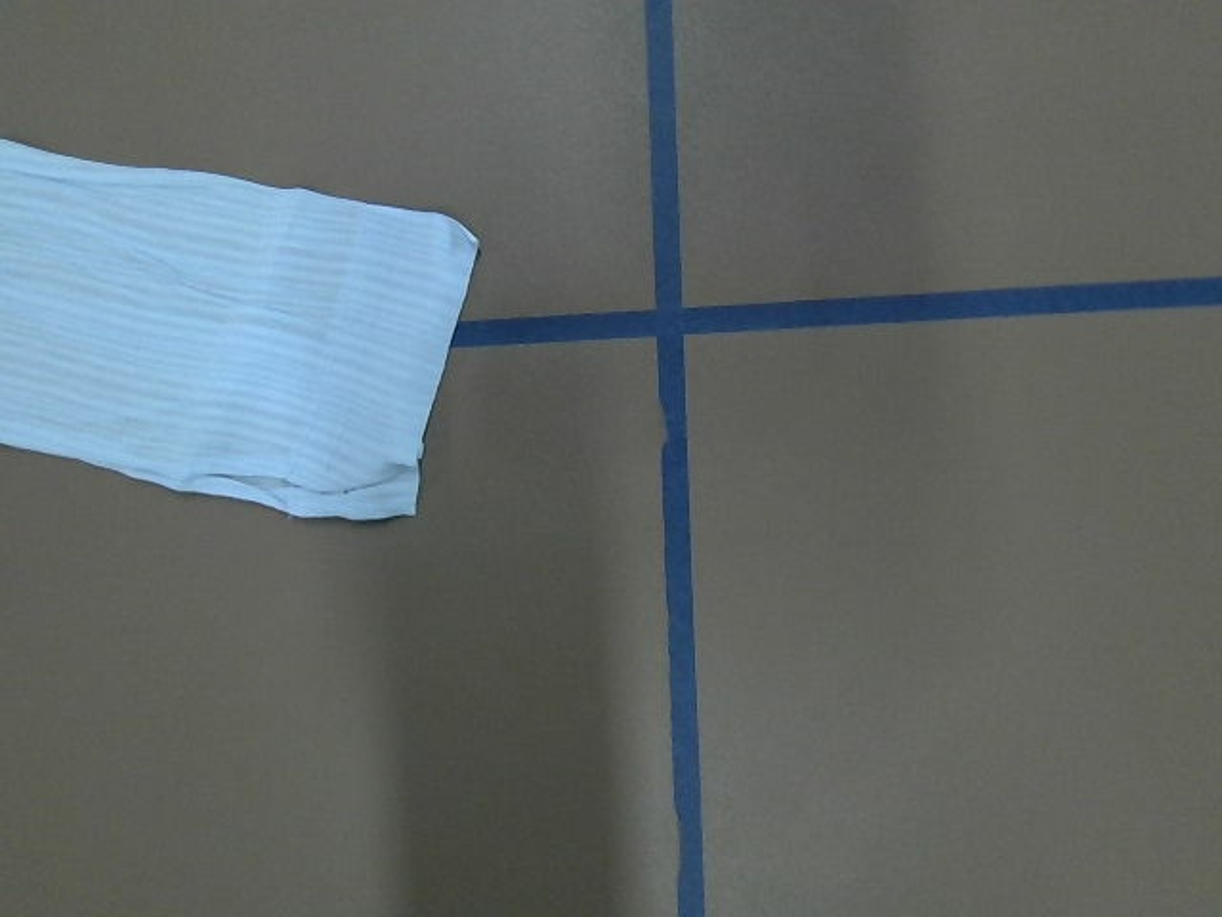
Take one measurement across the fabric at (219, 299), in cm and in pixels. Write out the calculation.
Actual size ≈ 12.2 cm
Opposite edges: (184, 489), (241, 181)
Size in the image = √((241 − 184)² + (489 − 181)²) = 313 px
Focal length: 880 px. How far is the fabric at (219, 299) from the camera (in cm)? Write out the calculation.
Depth = focal length × actual size / size in the image = 880 × 12.2 / 313 = 34.3 cm
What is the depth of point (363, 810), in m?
0.336
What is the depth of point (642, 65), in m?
0.330
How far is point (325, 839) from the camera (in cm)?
33.7
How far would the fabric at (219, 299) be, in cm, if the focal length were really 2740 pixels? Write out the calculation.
Depth = focal length × actual size / size in the image = 2740 × 12.2 / 313 = 106.8 cm
